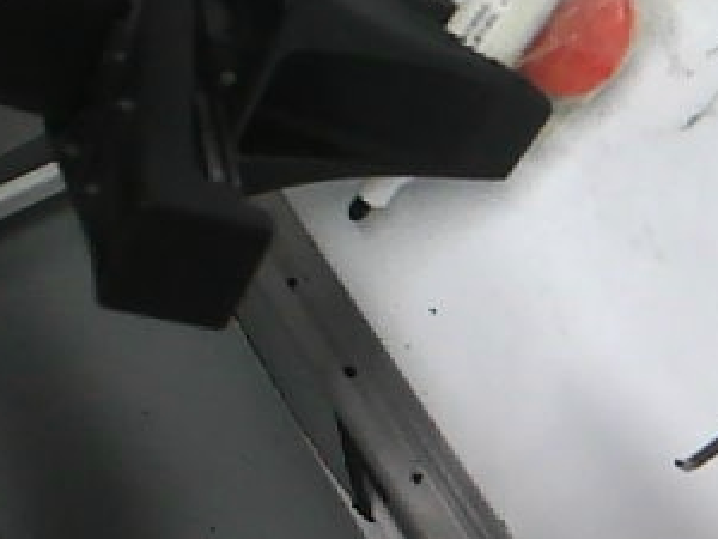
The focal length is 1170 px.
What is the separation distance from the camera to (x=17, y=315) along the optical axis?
1.311 m

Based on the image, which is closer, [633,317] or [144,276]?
[144,276]

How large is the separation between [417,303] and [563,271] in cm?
4.1

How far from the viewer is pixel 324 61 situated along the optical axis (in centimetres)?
21.2

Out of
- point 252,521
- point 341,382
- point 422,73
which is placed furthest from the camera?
point 252,521

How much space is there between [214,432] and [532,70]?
3.299ft

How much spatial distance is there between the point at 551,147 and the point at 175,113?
0.118m

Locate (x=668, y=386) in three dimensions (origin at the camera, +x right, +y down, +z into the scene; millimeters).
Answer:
(63, 24, 237)

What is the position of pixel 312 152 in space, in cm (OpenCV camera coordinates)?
(-0.9, -2.2, 22.4)

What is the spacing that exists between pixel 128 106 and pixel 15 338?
1193 mm

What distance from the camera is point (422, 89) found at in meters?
0.223

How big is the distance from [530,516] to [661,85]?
0.097 meters

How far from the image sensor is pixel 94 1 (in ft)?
0.602

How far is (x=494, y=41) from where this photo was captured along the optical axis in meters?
0.231

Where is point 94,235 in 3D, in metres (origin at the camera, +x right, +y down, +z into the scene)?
(-0.037, -0.005, 0.166)

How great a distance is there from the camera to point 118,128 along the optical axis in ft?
0.539

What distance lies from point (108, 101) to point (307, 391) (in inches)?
5.43

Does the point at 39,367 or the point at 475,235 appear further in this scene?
the point at 39,367

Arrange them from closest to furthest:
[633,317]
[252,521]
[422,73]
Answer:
[422,73]
[633,317]
[252,521]

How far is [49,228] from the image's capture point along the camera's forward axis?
133.5 centimetres

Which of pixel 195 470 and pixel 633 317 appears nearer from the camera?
pixel 633 317

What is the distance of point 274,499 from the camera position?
1.164 m

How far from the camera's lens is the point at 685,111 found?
23.8cm
